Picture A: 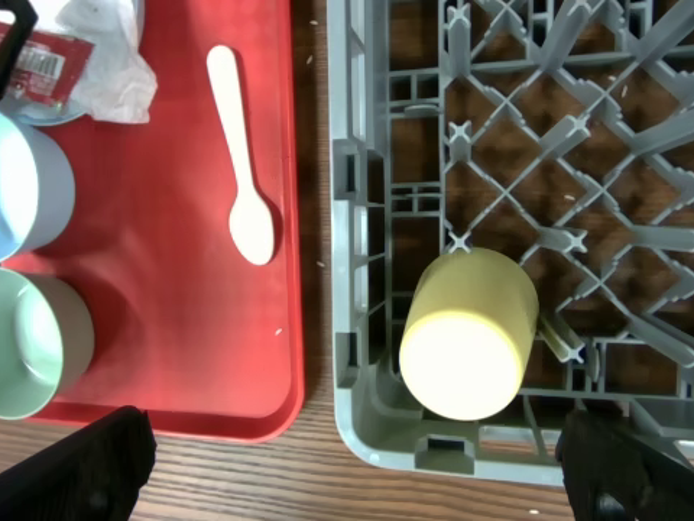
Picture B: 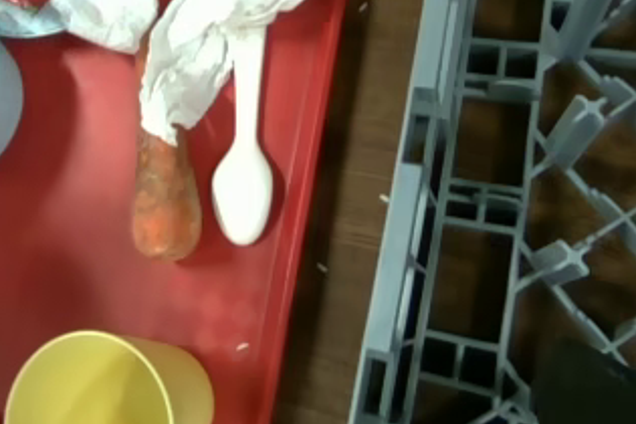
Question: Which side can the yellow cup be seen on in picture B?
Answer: left

